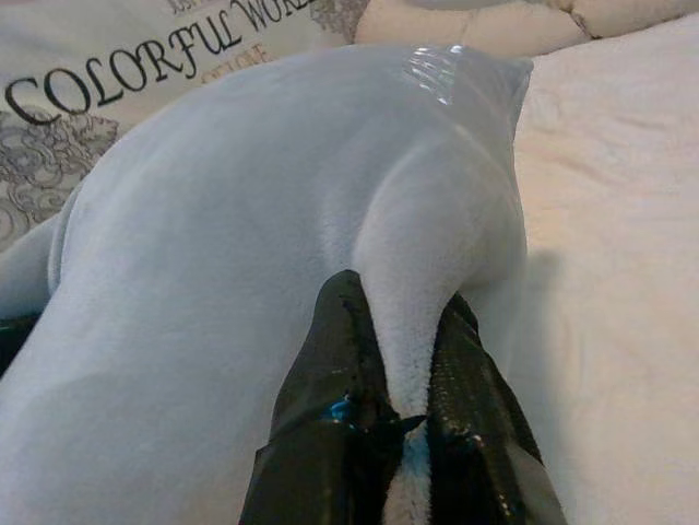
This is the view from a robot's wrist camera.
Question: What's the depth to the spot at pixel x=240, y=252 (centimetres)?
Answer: Its depth is about 11.2 centimetres.

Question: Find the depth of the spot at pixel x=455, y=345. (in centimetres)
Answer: 6.8 centimetres from the camera.

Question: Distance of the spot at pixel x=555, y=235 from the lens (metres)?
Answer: 0.453 metres or so.

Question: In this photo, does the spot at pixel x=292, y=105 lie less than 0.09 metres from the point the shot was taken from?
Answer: no

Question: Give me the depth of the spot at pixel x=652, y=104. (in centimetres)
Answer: The camera is 60.9 centimetres from the spot at pixel x=652, y=104.

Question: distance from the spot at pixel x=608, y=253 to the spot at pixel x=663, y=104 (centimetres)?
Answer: Roughly 34.0 centimetres in a straight line.

